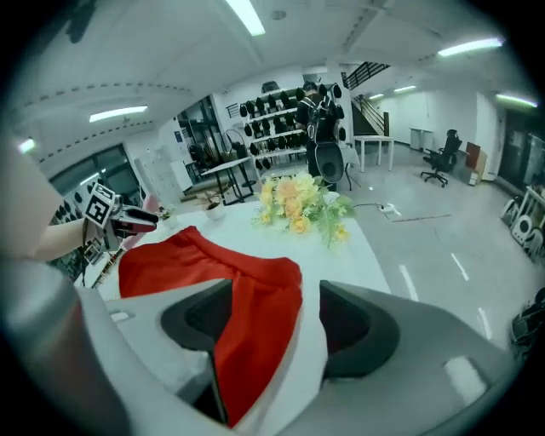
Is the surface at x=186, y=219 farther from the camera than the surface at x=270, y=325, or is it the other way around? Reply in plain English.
The surface at x=186, y=219 is further.
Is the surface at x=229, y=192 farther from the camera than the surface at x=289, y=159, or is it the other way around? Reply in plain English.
The surface at x=289, y=159 is further.
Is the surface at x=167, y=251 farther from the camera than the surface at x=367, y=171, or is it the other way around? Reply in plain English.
The surface at x=367, y=171 is further.
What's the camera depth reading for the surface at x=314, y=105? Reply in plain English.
It's about 1.06 meters away.
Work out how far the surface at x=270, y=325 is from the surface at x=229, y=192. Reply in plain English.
About 3.31 meters.
